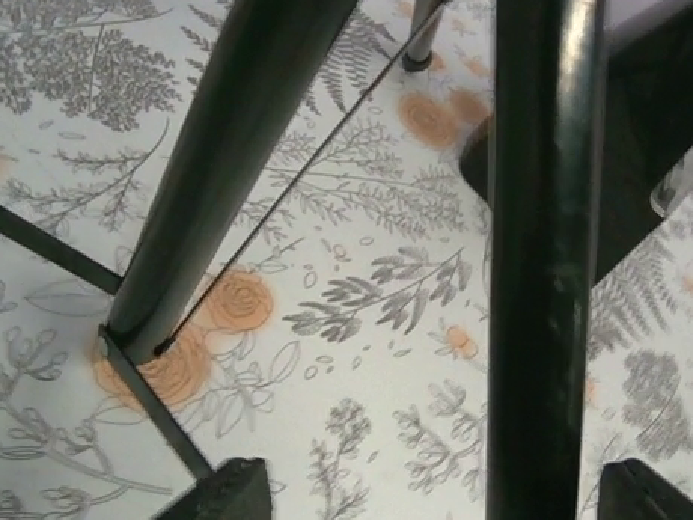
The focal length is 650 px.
The distance from the camera to the spot at (665, 383) exceeds that to the spot at (654, 18) by six centimetres.
In this image, the depth of the spot at (100, 356) is roughly twenty-three centimetres.
The segment joining the spot at (665, 383) and the spot at (648, 354) has a length of two centimetres.
Looking through the camera, the spot at (648, 354) is about thirty-six centimetres away.
The spot at (535, 419) lies at roughly eight centimetres from the camera.
Along the camera's viewing axis, the spot at (327, 397) is twenty-six centimetres out.
